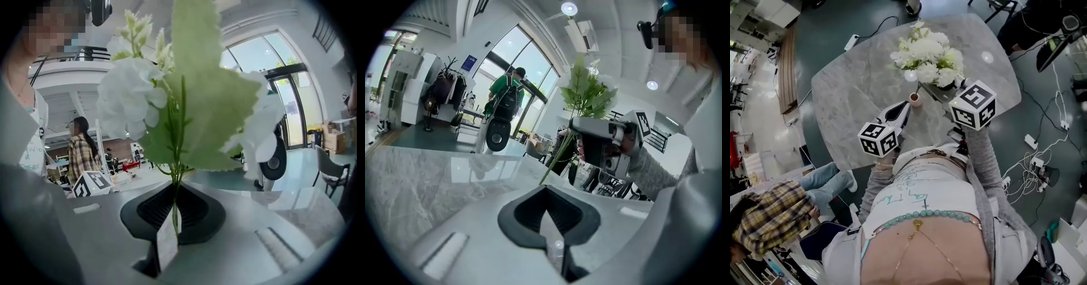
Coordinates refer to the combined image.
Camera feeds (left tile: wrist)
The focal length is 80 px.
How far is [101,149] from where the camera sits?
3.236ft

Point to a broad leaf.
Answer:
(206,106)

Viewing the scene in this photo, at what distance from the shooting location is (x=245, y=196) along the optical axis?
1.131 ft
